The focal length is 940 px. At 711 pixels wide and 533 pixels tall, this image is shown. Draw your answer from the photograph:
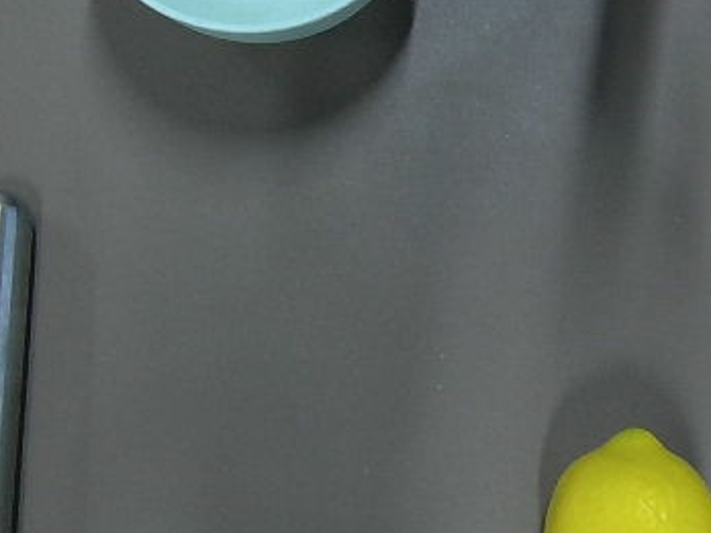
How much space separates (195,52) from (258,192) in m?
0.066

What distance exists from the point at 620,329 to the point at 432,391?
0.079m

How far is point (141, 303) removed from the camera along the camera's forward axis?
389 millimetres

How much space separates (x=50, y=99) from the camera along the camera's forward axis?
404 mm

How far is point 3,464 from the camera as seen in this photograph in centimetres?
37.0

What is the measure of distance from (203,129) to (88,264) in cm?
7.2

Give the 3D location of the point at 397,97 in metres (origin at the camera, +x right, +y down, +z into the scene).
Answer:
(0.018, -0.070, 0.392)

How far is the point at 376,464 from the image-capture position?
373mm

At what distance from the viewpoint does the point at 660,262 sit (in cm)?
37.4

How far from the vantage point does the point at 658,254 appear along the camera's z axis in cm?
37.4

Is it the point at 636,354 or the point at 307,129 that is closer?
the point at 636,354

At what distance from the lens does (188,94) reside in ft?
1.311

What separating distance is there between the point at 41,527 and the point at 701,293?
278 mm

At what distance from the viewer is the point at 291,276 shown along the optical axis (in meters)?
0.386

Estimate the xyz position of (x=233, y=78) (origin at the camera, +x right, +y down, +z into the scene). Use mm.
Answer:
(-50, -78, 399)

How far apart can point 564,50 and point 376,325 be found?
5.45 inches

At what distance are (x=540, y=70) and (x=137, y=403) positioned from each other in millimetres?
212

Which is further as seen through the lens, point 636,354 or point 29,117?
point 29,117

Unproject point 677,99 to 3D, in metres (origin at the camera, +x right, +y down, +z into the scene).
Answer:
(0.133, -0.069, 0.382)

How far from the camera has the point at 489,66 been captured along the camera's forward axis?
390mm
